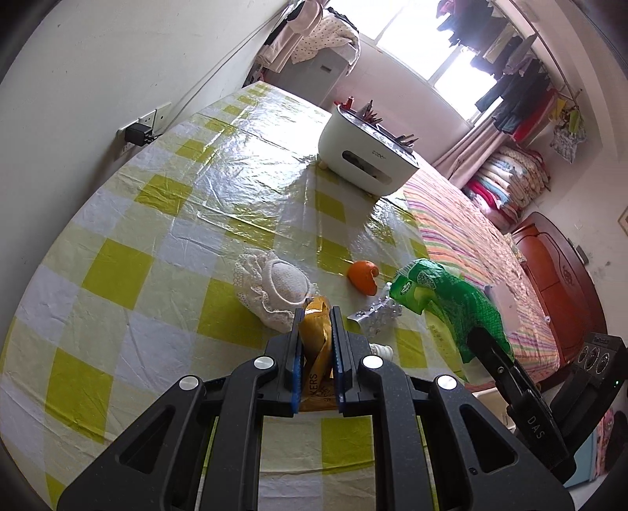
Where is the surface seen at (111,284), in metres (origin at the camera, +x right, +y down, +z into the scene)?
(-0.169, 0.022, 0.147)

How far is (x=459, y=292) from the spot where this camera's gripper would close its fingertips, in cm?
10.4

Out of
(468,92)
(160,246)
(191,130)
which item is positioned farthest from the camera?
(468,92)

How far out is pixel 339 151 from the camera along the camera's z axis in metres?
0.417

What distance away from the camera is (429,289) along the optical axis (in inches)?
6.47

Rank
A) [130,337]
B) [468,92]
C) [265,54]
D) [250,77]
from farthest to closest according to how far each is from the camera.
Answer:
[468,92]
[250,77]
[265,54]
[130,337]

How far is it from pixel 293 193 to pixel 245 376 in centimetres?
31.9

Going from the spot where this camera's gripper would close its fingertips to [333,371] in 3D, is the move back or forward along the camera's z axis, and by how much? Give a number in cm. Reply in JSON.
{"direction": "back", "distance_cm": 4.9}

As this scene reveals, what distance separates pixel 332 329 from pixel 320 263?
202 millimetres

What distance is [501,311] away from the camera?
0.507 metres

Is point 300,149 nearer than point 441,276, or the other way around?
point 441,276

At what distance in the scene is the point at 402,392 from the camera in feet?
0.199

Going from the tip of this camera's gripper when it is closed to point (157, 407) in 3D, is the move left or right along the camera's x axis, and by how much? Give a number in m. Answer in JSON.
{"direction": "left", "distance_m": 0.046}

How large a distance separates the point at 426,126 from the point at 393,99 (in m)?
0.504

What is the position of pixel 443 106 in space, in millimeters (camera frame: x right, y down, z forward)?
(1459, -1723, 2075)

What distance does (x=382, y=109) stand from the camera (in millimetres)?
2211

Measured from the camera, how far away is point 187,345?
16.0 cm

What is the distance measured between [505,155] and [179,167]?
10.480 ft

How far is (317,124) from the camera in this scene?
65.4 cm

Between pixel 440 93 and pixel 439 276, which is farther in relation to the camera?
pixel 440 93

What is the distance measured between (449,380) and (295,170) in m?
0.400

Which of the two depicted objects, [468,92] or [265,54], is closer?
[265,54]

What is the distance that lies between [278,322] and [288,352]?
9.6 centimetres

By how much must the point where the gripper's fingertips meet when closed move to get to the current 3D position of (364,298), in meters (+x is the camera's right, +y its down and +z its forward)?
(0.062, 0.016, 0.168)

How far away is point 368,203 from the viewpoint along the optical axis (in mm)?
479

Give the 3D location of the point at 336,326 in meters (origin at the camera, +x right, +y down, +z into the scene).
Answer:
(0.009, 0.029, 0.099)

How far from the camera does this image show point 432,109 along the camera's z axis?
2.122 meters
